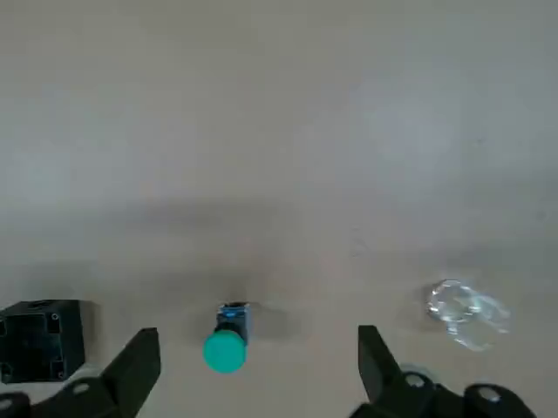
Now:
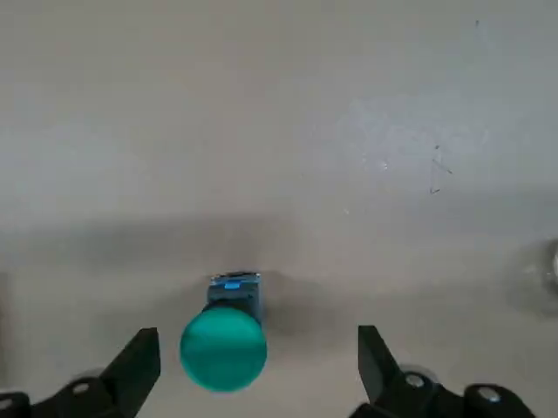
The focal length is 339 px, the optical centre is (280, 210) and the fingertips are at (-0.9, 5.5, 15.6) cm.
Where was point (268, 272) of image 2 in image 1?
[255, 302]
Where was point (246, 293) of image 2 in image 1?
[239, 319]
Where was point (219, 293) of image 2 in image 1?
[223, 318]
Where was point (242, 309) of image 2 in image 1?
[237, 331]
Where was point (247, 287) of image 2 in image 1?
[239, 315]
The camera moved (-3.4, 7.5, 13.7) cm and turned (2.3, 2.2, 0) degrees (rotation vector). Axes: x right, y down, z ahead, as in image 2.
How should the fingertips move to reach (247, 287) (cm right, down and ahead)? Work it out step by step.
In image 1: (239, 315)
Lens distortion: small
Corrected for the turn = (239, 315) rotated by (-2.3, -2.2, 0) degrees = (225, 331)
Disparity in y = 331 - 287 = 44 px
Pixels from centre = 331 - 210 = 121 px
Depth = (focal length × move down - pixels from centre × move ahead) / disparity = (339 × 7.5 - 121 × 13.7) / 44 = (2542.5 - 1657.7) / 44 = 884.8 / 44 = 20.1 cm
Right of the camera = (x - centre x) × depth / focal length = (247 - 280) × 20.1 / 339 = -2.0 cm
Down from the camera = (y - centre y) × depth / focal length = (287 - 210) × 20.1 / 339 = 4.6 cm
From the fingertips = (right, down, depth) - fingertips = (-2.0, 4.6, 20.1) - (-0.9, 5.5, 15.6) = (-1.1, -0.9, 4.5) cm
Between the fingers? no
